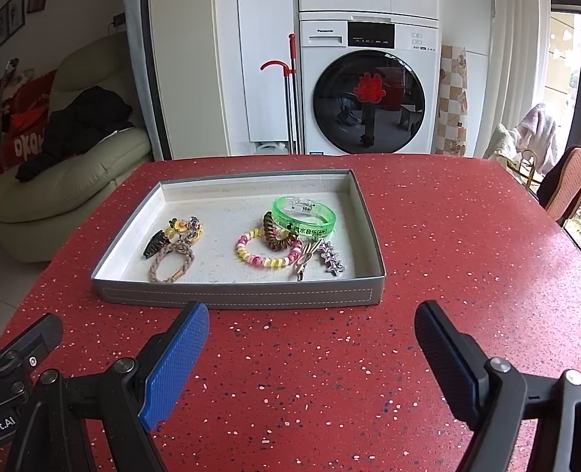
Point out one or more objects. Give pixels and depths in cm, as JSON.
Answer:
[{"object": "red counter", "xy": [461, 234], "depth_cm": 32.4}, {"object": "grey tray", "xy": [241, 296], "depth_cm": 25.1}]

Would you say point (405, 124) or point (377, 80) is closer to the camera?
point (377, 80)

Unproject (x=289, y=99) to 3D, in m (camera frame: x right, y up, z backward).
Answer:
(-0.011, 0.507, -1.016)

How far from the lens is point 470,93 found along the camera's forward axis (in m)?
1.16

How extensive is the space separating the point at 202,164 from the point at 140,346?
39.4 centimetres

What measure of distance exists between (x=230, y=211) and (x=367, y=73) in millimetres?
1011

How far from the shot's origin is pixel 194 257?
1.034 ft

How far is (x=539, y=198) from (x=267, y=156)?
76.9 cm

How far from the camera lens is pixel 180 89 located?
0.94 m

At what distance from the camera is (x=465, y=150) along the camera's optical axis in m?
1.28

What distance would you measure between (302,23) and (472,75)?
86.7cm

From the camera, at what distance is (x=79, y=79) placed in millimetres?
1151

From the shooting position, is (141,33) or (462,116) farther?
(462,116)

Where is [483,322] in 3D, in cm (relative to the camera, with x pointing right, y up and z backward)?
(17.6, -8.2, -22.2)

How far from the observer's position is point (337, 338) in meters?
0.23

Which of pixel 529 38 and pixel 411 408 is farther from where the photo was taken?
pixel 529 38

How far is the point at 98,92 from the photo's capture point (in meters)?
1.08

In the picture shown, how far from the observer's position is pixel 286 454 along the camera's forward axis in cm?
15.9
